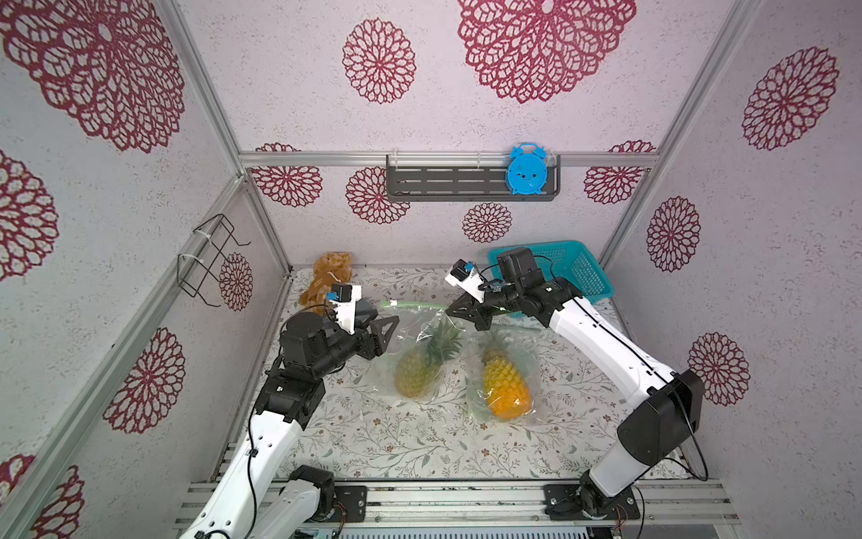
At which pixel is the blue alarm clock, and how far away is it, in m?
(526, 171), 0.902 m
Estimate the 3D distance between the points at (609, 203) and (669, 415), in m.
0.849
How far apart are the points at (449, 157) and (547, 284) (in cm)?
53.3
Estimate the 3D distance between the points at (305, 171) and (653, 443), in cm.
103.5
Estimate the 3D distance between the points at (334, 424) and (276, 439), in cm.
43.1
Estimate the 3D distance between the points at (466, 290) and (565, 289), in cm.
18.8
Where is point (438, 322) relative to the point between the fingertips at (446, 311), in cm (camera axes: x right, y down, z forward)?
-1.8, 2.4, -1.0
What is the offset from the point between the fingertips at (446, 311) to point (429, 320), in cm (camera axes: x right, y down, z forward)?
-3.8, 2.0, -1.4
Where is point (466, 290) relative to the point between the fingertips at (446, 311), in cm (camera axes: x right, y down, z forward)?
3.5, -4.5, -8.8
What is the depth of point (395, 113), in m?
0.873
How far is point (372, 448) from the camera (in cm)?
83.7
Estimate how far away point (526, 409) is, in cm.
80.5
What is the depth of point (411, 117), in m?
0.875
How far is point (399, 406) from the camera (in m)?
0.910
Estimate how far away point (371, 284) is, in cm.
118.8
